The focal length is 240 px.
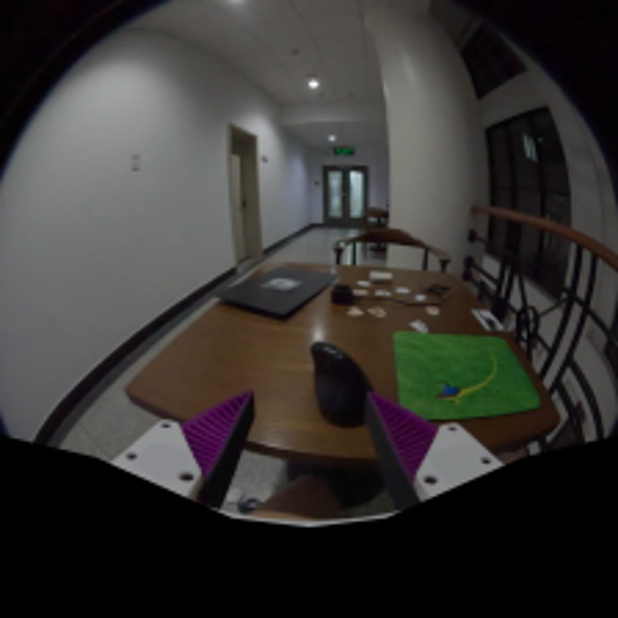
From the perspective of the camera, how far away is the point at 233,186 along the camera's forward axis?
3140 mm

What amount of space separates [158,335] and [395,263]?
6.848 ft

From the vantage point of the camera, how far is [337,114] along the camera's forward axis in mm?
3492

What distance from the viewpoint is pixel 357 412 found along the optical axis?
0.25 metres

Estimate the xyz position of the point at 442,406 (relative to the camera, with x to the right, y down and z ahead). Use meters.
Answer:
(0.173, 0.128, 0.259)

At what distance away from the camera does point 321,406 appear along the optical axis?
0.857 ft

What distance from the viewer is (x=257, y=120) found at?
112.97 inches

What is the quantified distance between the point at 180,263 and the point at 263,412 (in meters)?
2.22

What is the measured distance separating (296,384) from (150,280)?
6.320 ft

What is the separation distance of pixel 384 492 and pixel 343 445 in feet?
2.42

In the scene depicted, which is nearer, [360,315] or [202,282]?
[360,315]

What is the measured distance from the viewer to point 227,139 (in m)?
2.32

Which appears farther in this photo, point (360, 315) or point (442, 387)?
point (360, 315)

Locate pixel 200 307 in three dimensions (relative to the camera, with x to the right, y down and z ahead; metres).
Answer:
(-1.078, -0.006, 2.215)

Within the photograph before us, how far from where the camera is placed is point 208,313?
52.6 centimetres

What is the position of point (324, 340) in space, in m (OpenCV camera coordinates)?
(0.026, 0.057, 0.423)

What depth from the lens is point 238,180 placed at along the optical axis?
327.6cm

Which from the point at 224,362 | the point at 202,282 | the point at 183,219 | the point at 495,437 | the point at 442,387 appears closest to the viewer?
the point at 495,437

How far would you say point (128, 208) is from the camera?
1286mm

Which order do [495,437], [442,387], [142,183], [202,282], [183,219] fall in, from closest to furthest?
[495,437]
[442,387]
[142,183]
[183,219]
[202,282]

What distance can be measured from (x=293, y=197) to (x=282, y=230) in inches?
41.01

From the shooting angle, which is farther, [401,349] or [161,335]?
[161,335]

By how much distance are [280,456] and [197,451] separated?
184mm
